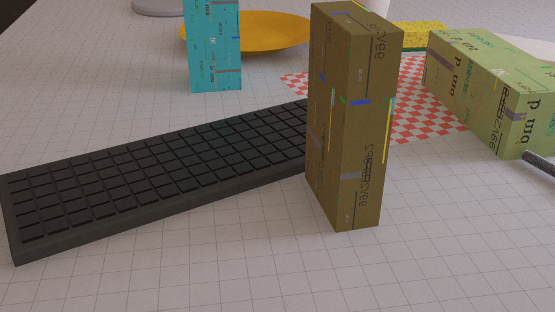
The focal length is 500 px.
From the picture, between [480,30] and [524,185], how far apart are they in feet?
0.875

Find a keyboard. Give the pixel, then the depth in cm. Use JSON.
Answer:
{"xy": [148, 179], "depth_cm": 46.7}

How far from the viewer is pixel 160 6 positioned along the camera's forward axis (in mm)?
1006

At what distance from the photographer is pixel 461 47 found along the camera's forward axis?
60.1cm

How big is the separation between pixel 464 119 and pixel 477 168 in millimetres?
101

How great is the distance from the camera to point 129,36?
891mm

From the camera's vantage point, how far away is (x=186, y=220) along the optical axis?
0.437m

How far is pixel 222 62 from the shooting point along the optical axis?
26.02 inches

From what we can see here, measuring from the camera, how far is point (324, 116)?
41.2 centimetres

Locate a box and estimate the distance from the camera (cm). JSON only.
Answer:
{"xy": [493, 90], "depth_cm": 52.9}

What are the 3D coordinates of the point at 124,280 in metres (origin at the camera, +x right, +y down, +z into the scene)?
(-0.116, 0.094, 0.374)

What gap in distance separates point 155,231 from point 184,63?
1.349ft

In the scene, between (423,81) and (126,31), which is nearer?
(423,81)

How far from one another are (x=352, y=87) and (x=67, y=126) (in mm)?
384

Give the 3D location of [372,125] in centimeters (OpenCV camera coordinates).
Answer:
(7.2, -2.3, 37.6)

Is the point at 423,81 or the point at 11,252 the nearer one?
the point at 11,252

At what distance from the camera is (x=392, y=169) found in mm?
510

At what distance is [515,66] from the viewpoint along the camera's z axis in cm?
54.7

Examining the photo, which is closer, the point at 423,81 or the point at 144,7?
the point at 423,81
